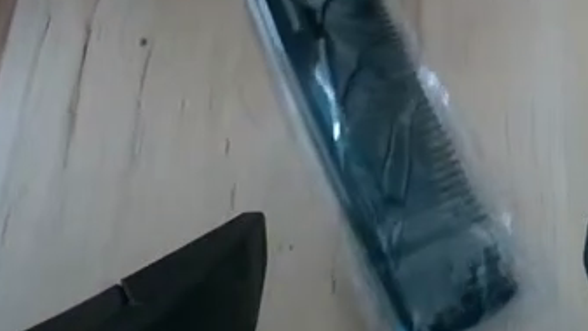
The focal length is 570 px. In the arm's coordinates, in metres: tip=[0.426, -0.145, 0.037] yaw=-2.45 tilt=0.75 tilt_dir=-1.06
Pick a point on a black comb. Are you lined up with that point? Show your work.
Black comb: pixel (370, 147)
Spot straight below the gripper: (414, 262)
Gap right in the picture ≈ -0.010 m
Gap up in the picture ≈ 0.025 m
Picture right, in the arm's axes = (cos(yaw), sin(yaw)) = (cos(-2.45), sin(-2.45)) = (-0.770, -0.638)
Picture up, in the arm's axes = (-sin(yaw), cos(yaw)) = (0.638, -0.770)
Move = gap right × picture right + gap up × picture up = -0.010 × (-0.770, -0.638) + 0.025 × (0.638, -0.770) = (0.024, -0.013) m
Target = tip + move = (0.426, -0.145) + (0.024, -0.013) = (0.450, -0.158) m
Length of the move = √(0.024² + (-0.013)²) = 0.027 m
Lined up (within 0.02 m)? 0.027 ≥ 0.02, so no
